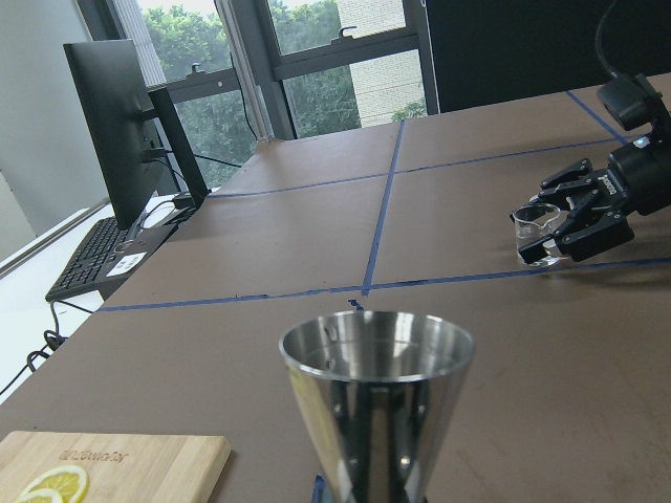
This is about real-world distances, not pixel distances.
> What's the straight distance from the point at (x=513, y=285) over to the point at (x=507, y=202)?
approximately 22.0 cm
> Work out how far the point at (x=658, y=387) is from the camera's viewpoint.
approximately 37.5 cm
> From where this photo was taken, how far away is the point at (x=513, y=285)?
approximately 53.5 cm
> I need to know which is nearer the camera, the point at (x=507, y=202) or the point at (x=524, y=444).
the point at (x=524, y=444)
